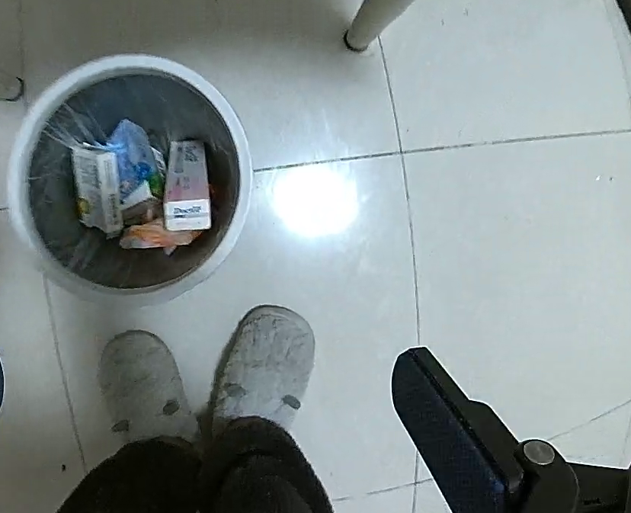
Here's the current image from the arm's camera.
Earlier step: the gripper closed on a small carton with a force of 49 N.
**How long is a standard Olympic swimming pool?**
50 metres

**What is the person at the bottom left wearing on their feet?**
Light grey slippers

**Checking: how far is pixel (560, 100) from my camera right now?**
about 76.8 centimeters

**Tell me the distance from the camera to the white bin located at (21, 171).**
about 38.5 centimeters

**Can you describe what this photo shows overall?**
The photo looks down at a pale tiled floor, with a round trash bin holding empty-looking boxes and wrappers. Someone in dark trousers and light slippers stands beside it. Part of a black device shows in the lower right corner, and a bright light reflects off the tiles.

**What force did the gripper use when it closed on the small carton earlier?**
It used a force of 49 N.

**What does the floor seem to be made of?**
It seems to be made of glossy ceramic tiles.

